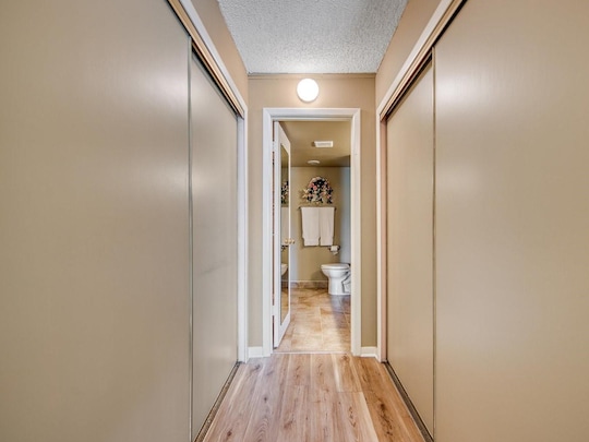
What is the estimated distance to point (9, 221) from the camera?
0.60 metres

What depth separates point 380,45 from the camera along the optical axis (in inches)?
85.8

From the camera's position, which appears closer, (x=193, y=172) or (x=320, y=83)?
(x=193, y=172)

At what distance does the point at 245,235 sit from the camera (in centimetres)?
249

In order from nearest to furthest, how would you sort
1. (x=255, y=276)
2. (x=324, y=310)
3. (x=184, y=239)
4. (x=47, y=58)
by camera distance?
(x=47, y=58) → (x=184, y=239) → (x=255, y=276) → (x=324, y=310)

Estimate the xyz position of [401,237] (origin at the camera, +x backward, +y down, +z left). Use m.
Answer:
(-2.04, 0.11, -0.74)

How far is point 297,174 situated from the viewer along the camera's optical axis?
18.4 ft

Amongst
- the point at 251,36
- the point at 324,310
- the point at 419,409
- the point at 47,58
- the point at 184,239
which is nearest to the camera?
the point at 47,58

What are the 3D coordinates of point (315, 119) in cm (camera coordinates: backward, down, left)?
(-269, -90, -20)

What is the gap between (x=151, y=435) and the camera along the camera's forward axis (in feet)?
3.63

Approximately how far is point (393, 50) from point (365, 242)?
146cm

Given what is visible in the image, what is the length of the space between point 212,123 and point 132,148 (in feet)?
3.05

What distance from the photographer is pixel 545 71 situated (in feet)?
2.33

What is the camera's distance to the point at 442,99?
4.43ft

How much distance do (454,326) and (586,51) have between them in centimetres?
101

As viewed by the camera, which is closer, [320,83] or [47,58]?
[47,58]

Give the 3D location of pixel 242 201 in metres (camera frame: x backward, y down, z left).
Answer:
(-2.47, -0.16, 0.41)

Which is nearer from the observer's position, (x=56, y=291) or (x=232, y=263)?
(x=56, y=291)

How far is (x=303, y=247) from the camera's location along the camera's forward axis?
5624 millimetres

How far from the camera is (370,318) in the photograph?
8.49ft

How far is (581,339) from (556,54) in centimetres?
65

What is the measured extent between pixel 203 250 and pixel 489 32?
1540 millimetres

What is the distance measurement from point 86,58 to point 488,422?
5.19 ft
